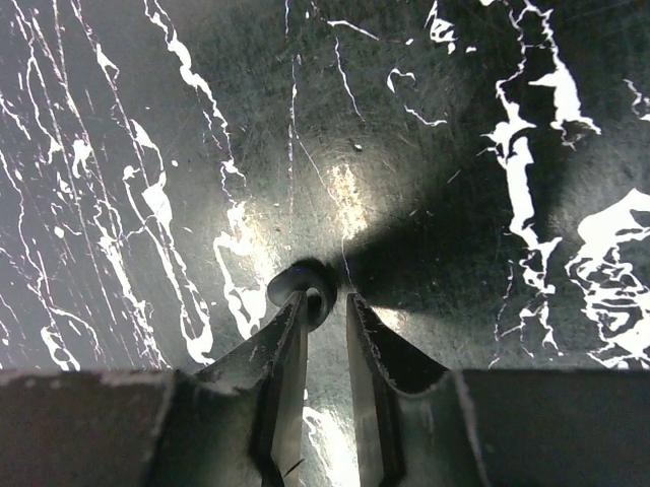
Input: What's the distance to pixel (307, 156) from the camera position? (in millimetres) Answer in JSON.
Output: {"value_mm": 143}
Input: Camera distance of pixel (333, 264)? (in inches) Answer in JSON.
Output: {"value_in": 6.1}
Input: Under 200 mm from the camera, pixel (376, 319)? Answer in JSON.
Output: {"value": true}
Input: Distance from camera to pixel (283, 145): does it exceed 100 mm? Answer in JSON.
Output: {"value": true}
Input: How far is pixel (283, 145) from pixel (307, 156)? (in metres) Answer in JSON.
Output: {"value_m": 0.010}
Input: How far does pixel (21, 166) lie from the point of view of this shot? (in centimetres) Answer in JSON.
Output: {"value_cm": 20.8}
